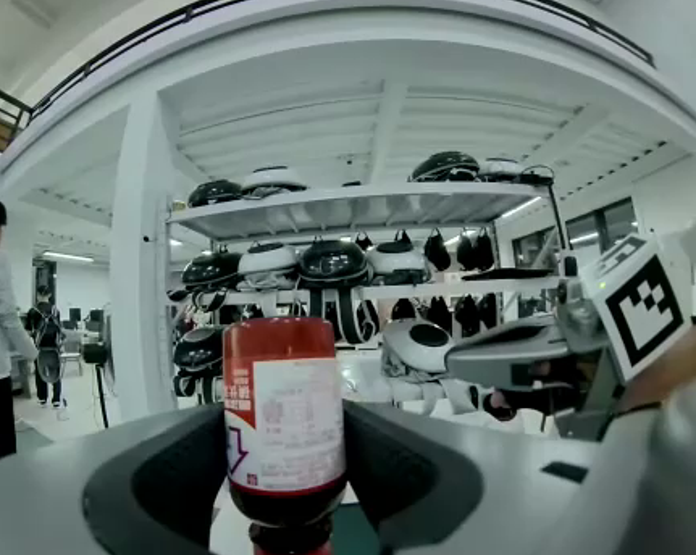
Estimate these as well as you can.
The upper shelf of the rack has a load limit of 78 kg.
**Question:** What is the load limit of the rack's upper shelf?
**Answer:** 78 kg

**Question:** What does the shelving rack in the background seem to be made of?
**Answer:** Painted metal

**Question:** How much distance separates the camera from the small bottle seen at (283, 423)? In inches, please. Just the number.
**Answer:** 3.0

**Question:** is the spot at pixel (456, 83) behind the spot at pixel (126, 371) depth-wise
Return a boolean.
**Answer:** true

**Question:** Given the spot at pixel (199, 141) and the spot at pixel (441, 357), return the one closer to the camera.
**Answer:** spot at pixel (441, 357)

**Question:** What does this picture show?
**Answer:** A gripper holds an upside-down red bottle with a white label in a large indoor space, with shelves of black and white rounded devices behind it and people off to the left.

